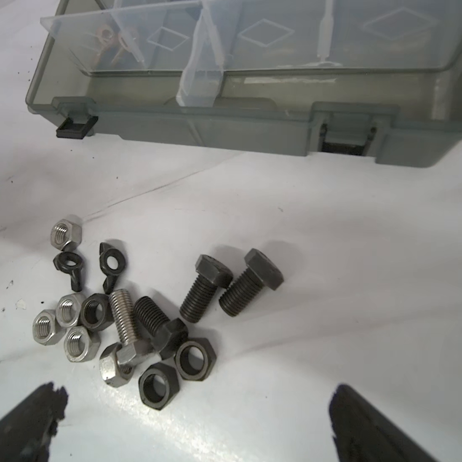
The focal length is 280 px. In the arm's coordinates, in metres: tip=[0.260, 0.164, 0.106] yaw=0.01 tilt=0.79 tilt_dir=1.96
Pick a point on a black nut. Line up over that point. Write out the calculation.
Black nut: pixel (155, 399)
Spot straight below the gripper: (241, 361)
Gap right in the picture ≈ -0.055 m
Gap up in the picture ≈ -0.022 m
Picture right, in the arm's axes = (cos(yaw), sin(yaw)) = (cos(0.01), sin(0.01)) = (1.000, 0.010)
Picture up, in the arm's axes = (-sin(yaw), cos(yaw)) = (-0.010, 1.000)
Move = gap right × picture right + gap up × picture up = -0.055 × (1.000, 0.010) + (-0.022) × (-0.010, 1.000) = (-0.055, -0.023) m
Target = tip + move = (0.260, 0.164) + (-0.055, -0.023) = (0.205, 0.141) m
Distance to move = √((-0.055)² + (-0.023)²) = 0.060 m
Lined up before the move (within 0.02 m)? 0.060 ≥ 0.02, so no
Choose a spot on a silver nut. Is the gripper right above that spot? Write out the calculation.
Silver nut: pixel (65, 234)
Spot straight below the gripper: (241, 361)
Gap right in the picture ≈ -0.147 m
Gap up in the picture ≈ 0.091 m
Picture right, in the arm's axes = (cos(yaw), sin(yaw)) = (cos(0.01), sin(0.01)) = (1.000, 0.010)
Picture up, in the arm's axes = (-sin(yaw), cos(yaw)) = (-0.010, 1.000)
Move = gap right × picture right + gap up × picture up = -0.147 × (1.000, 0.010) + 0.091 × (-0.010, 1.000) = (-0.148, 0.090) m
Target = tip + move = (0.260, 0.164) + (-0.148, 0.090) = (0.112, 0.254) m
Distance to move = √((-0.148)² + 0.090²) = 0.173 m
Lined up (within 0.02 m)? 0.173 ≥ 0.02, so no
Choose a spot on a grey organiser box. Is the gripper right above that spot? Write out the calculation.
Grey organiser box: pixel (388, 113)
Spot straight below the gripper: (241, 361)
Gap right in the picture ≈ 0.085 m
Gap up in the picture ≈ 0.113 m
Picture right, in the arm's axes = (cos(yaw), sin(yaw)) = (cos(0.01), sin(0.01)) = (1.000, 0.010)
Picture up, in the arm's axes = (-sin(yaw), cos(yaw)) = (-0.010, 1.000)
Move = gap right × picture right + gap up × picture up = 0.085 × (1.000, 0.010) + 0.113 × (-0.010, 1.000) = (0.084, 0.114) m
Target = tip + move = (0.260, 0.164) + (0.084, 0.114) = (0.344, 0.278) m
Distance to move = √(0.084² + 0.114²) = 0.142 m
Lined up (within 0.02 m)? 0.142 ≥ 0.02, so no
